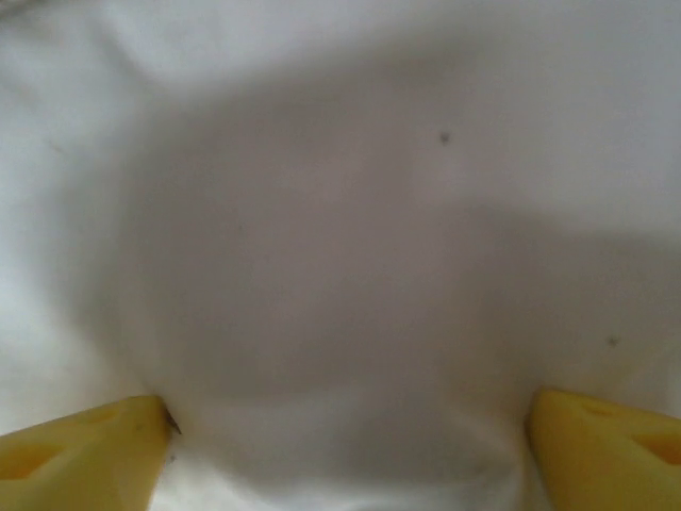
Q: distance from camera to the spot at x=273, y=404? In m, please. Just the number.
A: 0.09
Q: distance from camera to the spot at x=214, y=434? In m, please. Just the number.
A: 0.10
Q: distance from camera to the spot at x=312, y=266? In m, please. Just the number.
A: 0.09
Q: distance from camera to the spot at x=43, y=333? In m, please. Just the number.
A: 0.10
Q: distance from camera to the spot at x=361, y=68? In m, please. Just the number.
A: 0.09
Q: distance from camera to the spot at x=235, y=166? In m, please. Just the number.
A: 0.09
